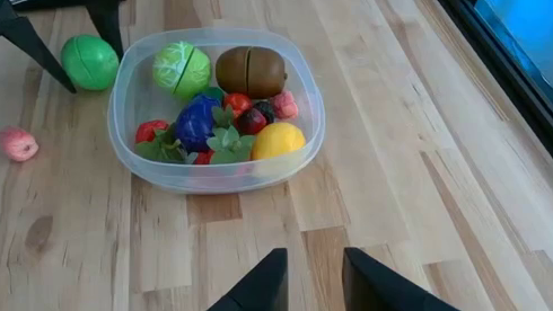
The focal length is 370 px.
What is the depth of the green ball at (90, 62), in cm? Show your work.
Real span ≈ 4.7 cm
Opposite edges: (90, 35), (90, 89)
Span in the image = 89 − 35 = 54 px
Distance = focal length × real span / span in the image = 370 × 4.7 / 54 = 32.2 cm
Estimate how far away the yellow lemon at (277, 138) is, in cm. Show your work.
Real span ≈ 4.1 cm
Opposite edges: (253, 145), (302, 132)
Span in the image = √((302 − 253)² + (145 − 132)²) = 51 px
Distance = focal length × real span / span in the image = 370 × 4.1 / 51 = 29.7 cm
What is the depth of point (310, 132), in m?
0.313
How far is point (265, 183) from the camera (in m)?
0.283
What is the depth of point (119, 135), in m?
0.271
